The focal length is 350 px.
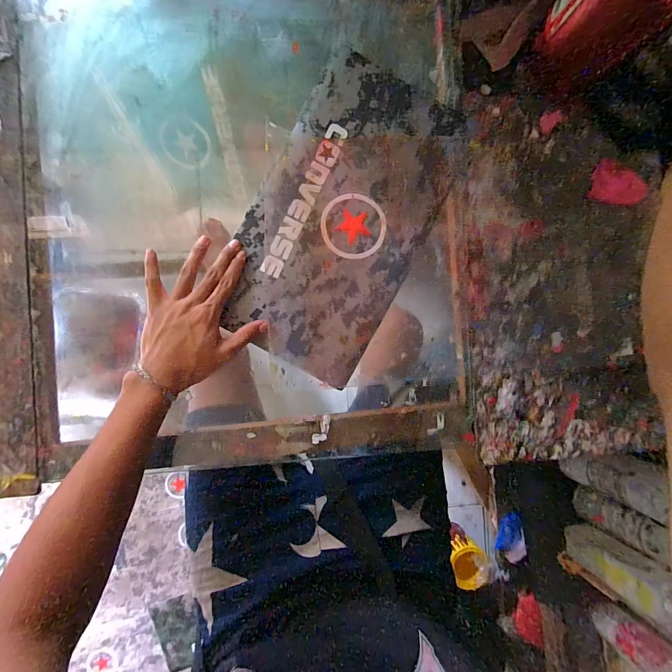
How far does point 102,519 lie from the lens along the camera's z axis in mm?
319

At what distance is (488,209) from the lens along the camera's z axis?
0.435 m

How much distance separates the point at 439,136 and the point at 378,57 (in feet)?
0.388

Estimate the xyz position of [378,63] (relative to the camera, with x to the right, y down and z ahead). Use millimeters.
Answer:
(51, -327, 425)

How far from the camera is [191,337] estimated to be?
1.199 feet

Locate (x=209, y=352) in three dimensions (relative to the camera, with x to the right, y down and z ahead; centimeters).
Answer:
(-13.3, 1.7, 37.3)

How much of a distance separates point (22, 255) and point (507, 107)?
0.596m

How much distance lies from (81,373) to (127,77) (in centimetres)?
70.7

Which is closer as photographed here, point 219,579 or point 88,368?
point 219,579

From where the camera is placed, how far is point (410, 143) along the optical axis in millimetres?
428

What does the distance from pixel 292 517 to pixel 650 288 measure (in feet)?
1.487

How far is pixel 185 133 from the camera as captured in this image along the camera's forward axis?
560 mm

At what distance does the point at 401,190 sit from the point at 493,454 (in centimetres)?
33.8

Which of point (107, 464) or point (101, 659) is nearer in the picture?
point (107, 464)

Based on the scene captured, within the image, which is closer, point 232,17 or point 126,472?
point 126,472

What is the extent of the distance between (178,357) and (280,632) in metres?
0.337

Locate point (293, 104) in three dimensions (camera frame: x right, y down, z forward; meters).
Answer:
(-0.050, -0.271, 0.414)

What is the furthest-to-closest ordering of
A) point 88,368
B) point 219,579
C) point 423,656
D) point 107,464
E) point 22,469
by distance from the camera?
1. point 88,368
2. point 219,579
3. point 22,469
4. point 107,464
5. point 423,656

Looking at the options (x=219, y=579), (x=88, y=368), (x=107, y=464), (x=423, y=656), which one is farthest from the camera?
(x=88, y=368)

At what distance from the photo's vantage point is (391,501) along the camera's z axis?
47.2 centimetres

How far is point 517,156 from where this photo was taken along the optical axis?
44.1 cm

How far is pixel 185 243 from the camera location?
105.8 cm

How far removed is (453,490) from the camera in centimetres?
109.1
